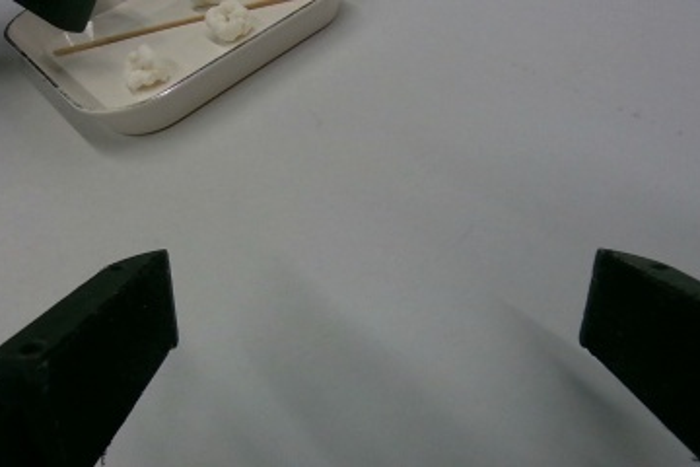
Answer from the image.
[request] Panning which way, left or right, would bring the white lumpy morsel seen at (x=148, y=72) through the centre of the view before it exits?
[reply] Left
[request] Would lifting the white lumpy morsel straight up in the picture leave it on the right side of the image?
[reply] No
